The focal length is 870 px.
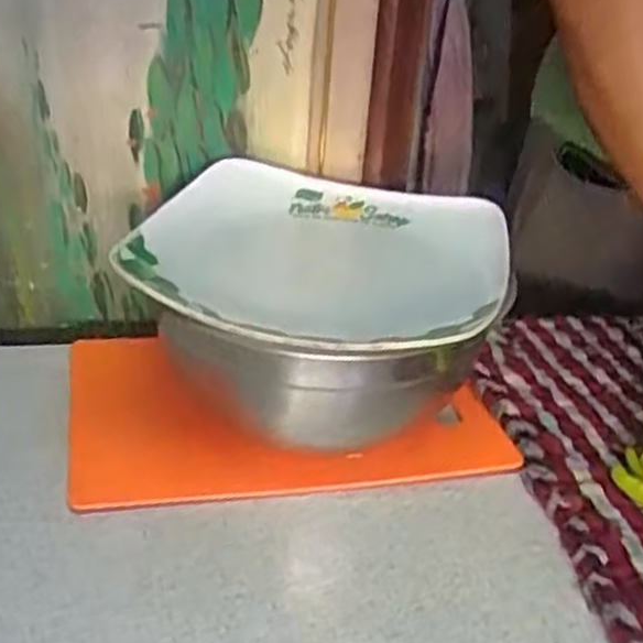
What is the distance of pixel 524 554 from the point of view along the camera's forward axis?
48.3 cm

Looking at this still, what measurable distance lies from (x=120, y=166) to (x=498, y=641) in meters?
0.426

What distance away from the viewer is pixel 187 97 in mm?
626

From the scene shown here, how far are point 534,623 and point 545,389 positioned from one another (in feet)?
0.705

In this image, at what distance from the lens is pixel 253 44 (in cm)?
63.3

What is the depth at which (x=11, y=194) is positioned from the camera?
0.641m

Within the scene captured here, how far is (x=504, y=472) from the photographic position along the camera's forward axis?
1.775 ft

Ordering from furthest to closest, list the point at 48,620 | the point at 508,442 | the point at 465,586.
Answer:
the point at 508,442 > the point at 465,586 > the point at 48,620

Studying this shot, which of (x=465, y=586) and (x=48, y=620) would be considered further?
(x=465, y=586)

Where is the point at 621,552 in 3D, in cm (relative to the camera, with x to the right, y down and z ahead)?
(16.7, 12.8, 47.5)

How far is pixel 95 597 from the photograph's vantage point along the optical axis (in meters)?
0.433

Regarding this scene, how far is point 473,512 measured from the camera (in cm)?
51.2

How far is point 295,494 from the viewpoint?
521 mm

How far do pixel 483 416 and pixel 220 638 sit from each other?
0.809 ft

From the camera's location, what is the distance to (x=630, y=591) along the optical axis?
44.8 cm

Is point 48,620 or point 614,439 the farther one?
point 614,439

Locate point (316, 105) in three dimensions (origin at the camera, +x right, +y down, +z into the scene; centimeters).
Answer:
(-0.4, -16.0, 65.5)

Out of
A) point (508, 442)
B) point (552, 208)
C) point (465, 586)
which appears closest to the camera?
point (465, 586)

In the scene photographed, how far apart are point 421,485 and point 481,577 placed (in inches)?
3.10

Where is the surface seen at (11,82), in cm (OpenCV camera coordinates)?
(-21.1, -16.2, 60.0)

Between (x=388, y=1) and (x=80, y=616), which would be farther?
(x=388, y=1)

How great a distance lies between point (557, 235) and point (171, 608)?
64.7cm

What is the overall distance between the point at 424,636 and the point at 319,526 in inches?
3.60
